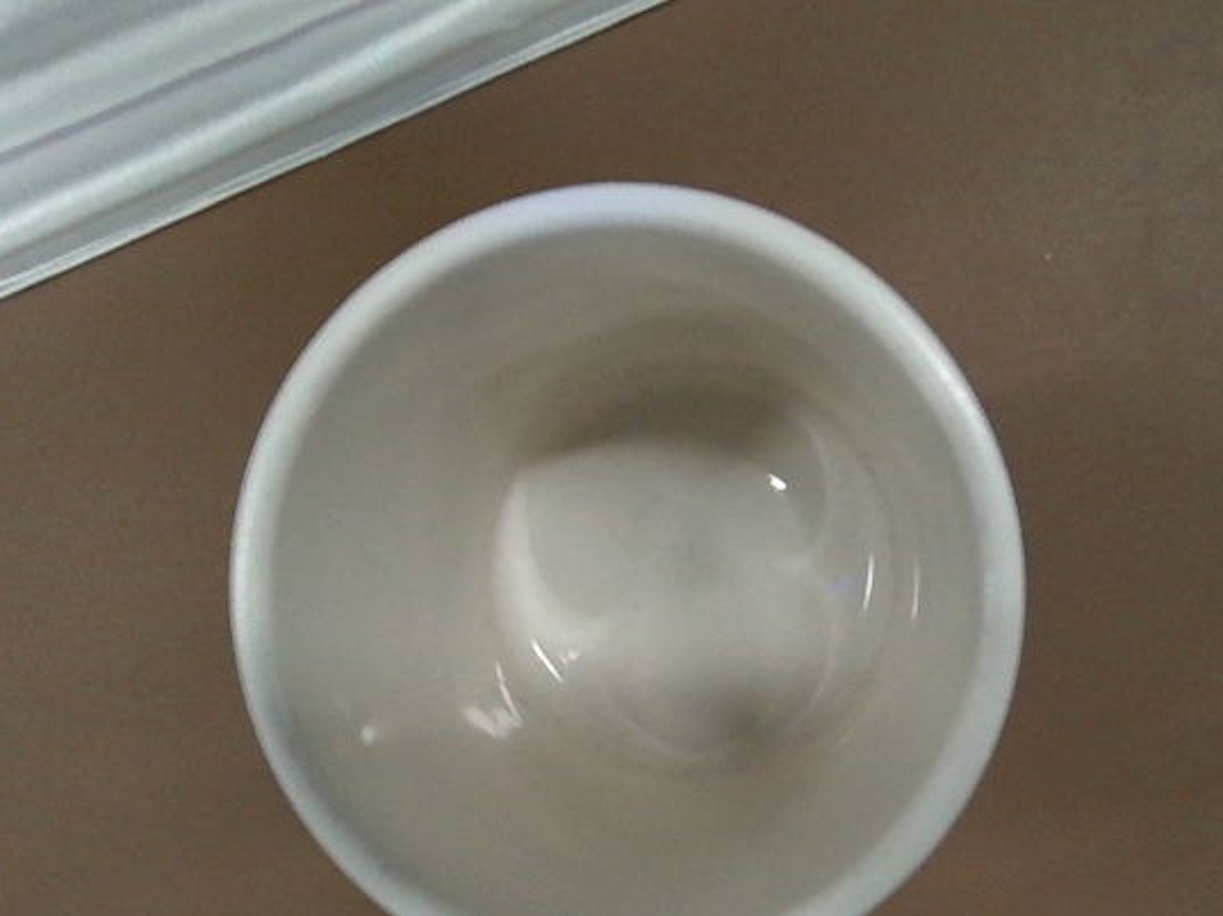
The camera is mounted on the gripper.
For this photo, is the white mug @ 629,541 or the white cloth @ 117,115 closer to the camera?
the white mug
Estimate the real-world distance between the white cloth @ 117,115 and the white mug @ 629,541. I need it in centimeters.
around 23.7 centimeters
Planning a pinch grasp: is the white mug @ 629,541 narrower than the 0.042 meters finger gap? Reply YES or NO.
NO
